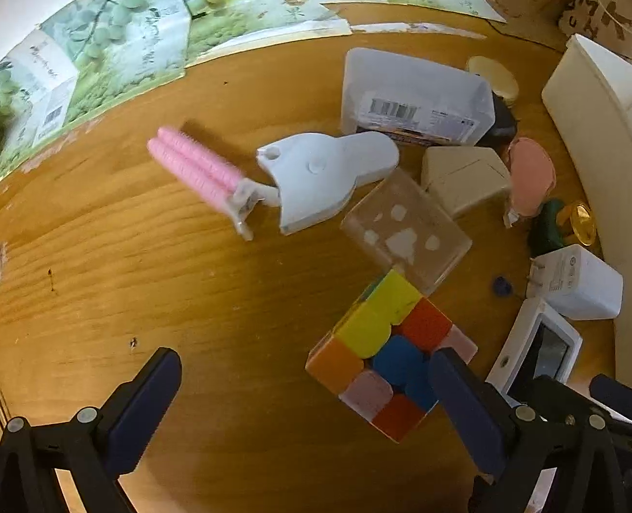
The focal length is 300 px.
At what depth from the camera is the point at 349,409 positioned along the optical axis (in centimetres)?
15.6

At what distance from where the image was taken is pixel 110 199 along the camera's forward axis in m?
0.185

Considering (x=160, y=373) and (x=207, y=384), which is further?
(x=207, y=384)

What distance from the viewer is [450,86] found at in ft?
0.440

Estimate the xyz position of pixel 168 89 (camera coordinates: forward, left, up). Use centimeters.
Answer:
(20.3, 12.3, 14.4)

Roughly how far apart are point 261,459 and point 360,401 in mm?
93

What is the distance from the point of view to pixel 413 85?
0.136 metres

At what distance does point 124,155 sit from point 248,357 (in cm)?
18.2

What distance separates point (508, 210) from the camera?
0.542 ft

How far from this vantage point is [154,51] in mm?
215

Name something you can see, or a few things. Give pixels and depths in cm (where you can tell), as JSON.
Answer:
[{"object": "colourful puzzle cube", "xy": [387, 353], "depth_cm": 11.2}, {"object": "white lidded box", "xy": [416, 95], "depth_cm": 13.7}, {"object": "large cream bin", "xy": [623, 183]}, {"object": "white charger block", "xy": [581, 287]}, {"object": "dark screen", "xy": [537, 353], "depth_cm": 13.7}, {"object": "clear plastic box", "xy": [406, 229]}]

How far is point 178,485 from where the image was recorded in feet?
0.473

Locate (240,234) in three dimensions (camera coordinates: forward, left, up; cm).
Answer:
(16.4, 4.2, 1.3)

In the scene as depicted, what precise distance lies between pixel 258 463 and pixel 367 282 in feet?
0.427

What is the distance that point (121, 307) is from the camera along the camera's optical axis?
169 millimetres

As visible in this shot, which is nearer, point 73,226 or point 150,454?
point 150,454

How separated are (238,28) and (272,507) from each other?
0.390 m

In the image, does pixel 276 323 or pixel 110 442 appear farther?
pixel 276 323
